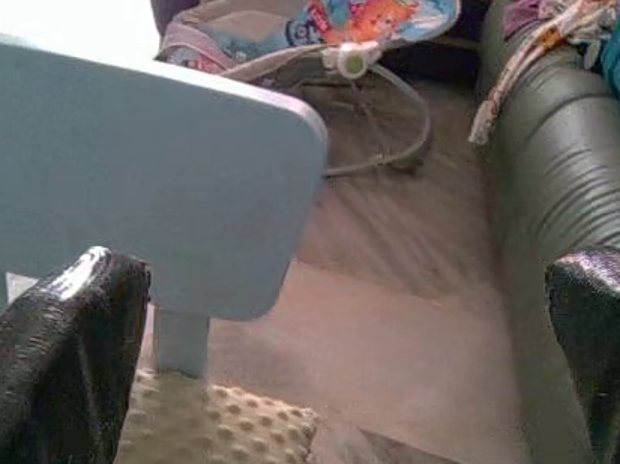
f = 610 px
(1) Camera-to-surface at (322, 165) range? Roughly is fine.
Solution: The distance from the camera to the surface at (322, 165) is 437 mm.
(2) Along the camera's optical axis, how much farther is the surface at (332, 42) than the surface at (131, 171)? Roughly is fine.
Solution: The distance from the camera to the surface at (332, 42) exceeds that to the surface at (131, 171) by 1039 mm.
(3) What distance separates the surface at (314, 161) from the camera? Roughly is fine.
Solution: The surface at (314, 161) lies at roughly 434 mm from the camera.
